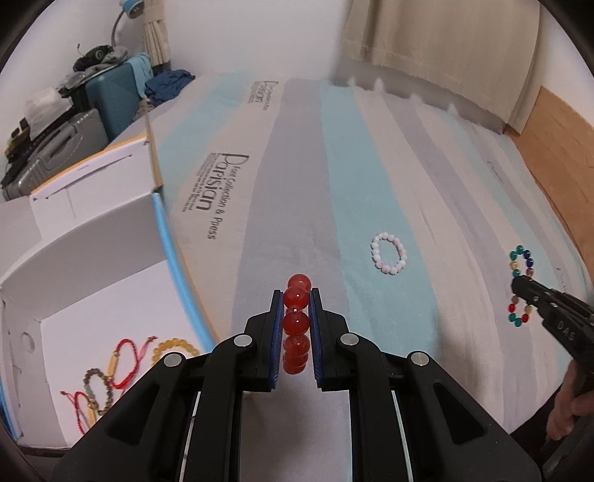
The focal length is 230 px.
Q: The spot at pixel <451, 129> vs the spot at pixel <112, 262>, which is nearer the lens?
A: the spot at pixel <112, 262>
Q: The spot at pixel <129, 256> vs the spot at pixel <302, 50>, which is nearer the lens?
A: the spot at pixel <129, 256>
Q: The spot at pixel <157, 261> vs the spot at pixel <193, 209>, which is nearer the lens?
A: the spot at pixel <157, 261>
Q: Give me the range from the camera to the spot at pixel <488, 278>. Give it in cm.
A: 33.3 cm
